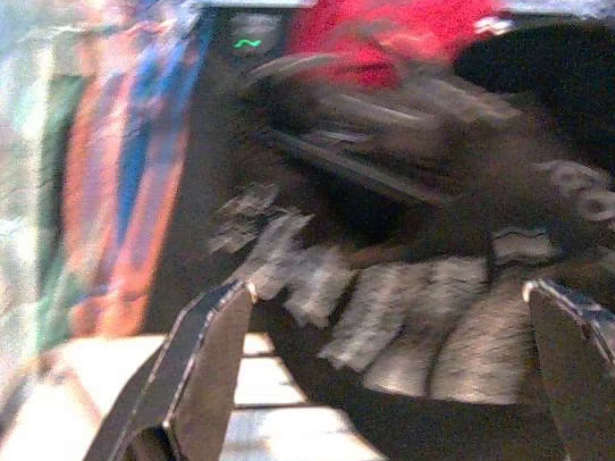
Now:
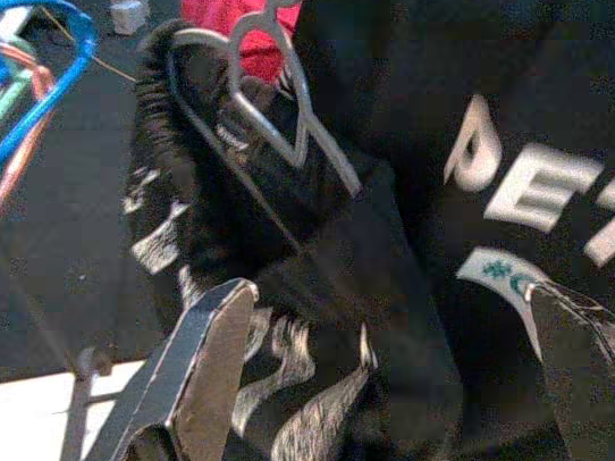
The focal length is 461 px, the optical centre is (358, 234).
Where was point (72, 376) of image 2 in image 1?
hidden
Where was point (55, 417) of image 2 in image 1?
hidden
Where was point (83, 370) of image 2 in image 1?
hidden
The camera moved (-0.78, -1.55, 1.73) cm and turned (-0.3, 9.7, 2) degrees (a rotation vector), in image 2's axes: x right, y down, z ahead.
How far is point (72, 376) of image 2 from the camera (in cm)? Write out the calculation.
In image 1: hidden, so can't triangulate
Depth by eye ≈ 87.2 cm
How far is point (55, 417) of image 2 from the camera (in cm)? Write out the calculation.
In image 1: hidden, so can't triangulate
Depth by eye ≈ 84.8 cm
